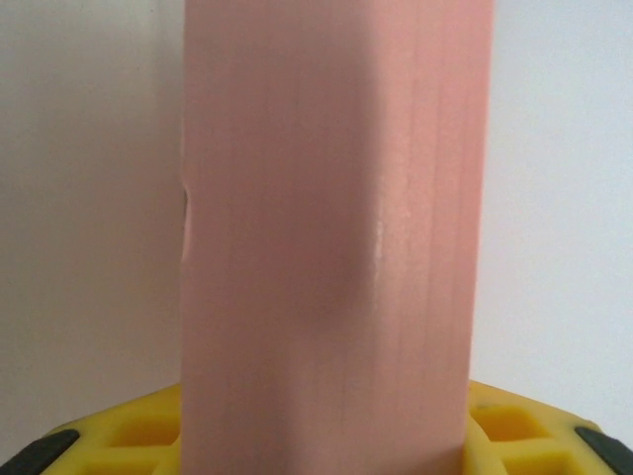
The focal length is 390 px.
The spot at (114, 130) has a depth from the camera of 10cm.
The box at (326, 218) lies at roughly 5cm from the camera.
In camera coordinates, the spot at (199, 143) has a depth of 5cm.
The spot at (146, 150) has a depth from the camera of 11cm.
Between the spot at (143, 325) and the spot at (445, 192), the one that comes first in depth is the spot at (445, 192).
